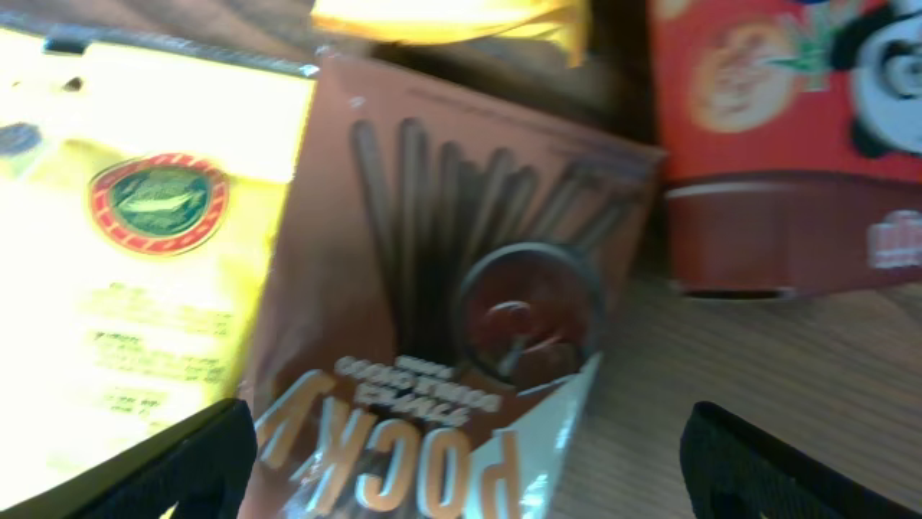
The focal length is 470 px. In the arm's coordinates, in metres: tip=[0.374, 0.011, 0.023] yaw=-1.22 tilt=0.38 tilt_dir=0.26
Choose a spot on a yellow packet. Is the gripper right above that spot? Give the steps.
Yellow packet: pixel (414, 22)
Spot straight below the gripper: (459, 417)
Gap right in the picture ≈ -0.010 m
Gap up in the picture ≈ 0.083 m
Picture right, in the arm's axes = (cos(yaw), sin(yaw)) = (cos(-1.22), sin(-1.22)) = (0.344, -0.939)
Picture up, in the arm's axes = (-sin(yaw), cos(yaw)) = (0.939, 0.344)
Move = gap right × picture right + gap up × picture up = -0.010 × (0.344, -0.939) + 0.083 × (0.939, 0.344) = (0.074, 0.038) m
Target = tip + move = (0.374, 0.011) + (0.074, 0.038) = (0.448, 0.049) m
Distance to move = √(0.074² + 0.038²) = 0.083 m
Lined up (within 0.02 m)? 0.083 ≥ 0.02, so no
